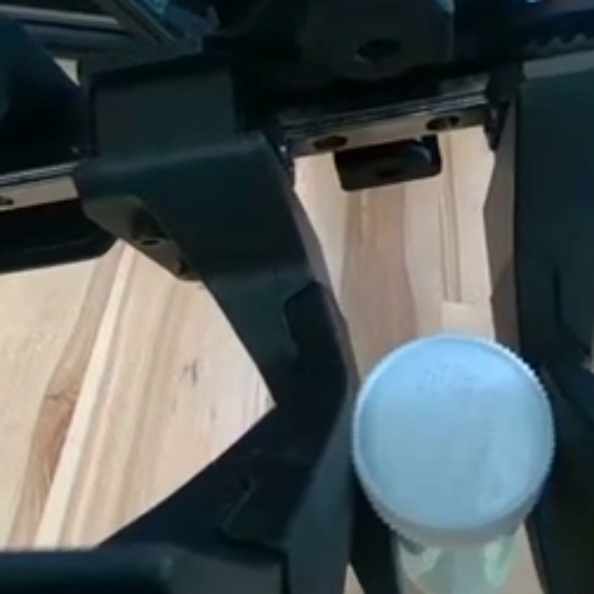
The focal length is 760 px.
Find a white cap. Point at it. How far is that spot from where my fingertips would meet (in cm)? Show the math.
Where the fingertips would meet: at (453, 390), depth ≈ 10.9 cm
White cap: at (453, 411), depth ≈ 9.3 cm
Ahead = object depth - fingertip depth = 9.3 - 10.9 = -1.6 cm
Right of the fingertips ≈ -0.2 cm
Down from the fingertips ≈ 0.0 cm
Total distance = √(ahead² + right² + down²) = √((-1.6)² + (-0.2)² + 0.0²) = 1.6 cm
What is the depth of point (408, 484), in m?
0.089
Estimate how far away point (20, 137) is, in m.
0.112
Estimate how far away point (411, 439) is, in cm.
9.1
